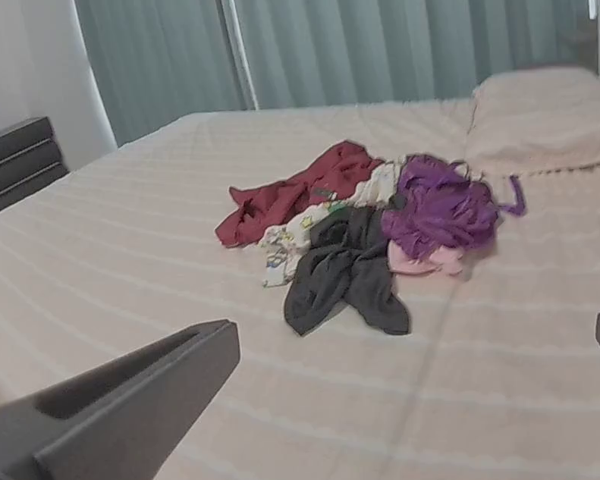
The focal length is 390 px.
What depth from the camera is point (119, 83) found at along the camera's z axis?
277.4cm

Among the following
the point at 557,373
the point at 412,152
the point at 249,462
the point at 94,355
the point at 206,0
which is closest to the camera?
the point at 557,373

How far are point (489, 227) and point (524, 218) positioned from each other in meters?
0.073

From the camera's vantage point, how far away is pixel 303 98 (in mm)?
2045

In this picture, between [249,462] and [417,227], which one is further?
[417,227]

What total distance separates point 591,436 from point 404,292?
1.080 ft

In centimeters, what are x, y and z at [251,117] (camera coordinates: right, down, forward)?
(-23.8, -55.1, 178.7)

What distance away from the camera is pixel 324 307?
611 mm

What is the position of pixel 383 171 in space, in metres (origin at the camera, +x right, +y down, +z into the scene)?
(0.157, -0.127, 0.735)

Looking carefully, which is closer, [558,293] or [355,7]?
[558,293]

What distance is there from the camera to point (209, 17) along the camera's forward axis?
2.041 metres

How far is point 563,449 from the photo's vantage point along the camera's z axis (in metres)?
0.330

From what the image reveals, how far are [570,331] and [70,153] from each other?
3320 mm

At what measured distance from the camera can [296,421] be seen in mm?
475

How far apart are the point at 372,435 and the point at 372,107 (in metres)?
1.288

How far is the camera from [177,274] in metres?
0.816

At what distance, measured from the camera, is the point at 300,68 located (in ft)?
6.401

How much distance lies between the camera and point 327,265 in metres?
0.647

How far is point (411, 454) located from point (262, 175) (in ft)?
2.888

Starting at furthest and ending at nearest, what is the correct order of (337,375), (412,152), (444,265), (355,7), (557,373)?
1. (355,7)
2. (412,152)
3. (444,265)
4. (337,375)
5. (557,373)

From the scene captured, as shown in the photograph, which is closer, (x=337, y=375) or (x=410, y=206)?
(x=337, y=375)

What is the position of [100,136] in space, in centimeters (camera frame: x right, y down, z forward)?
(-164.7, -74.6, 307.9)

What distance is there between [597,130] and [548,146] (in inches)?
4.54
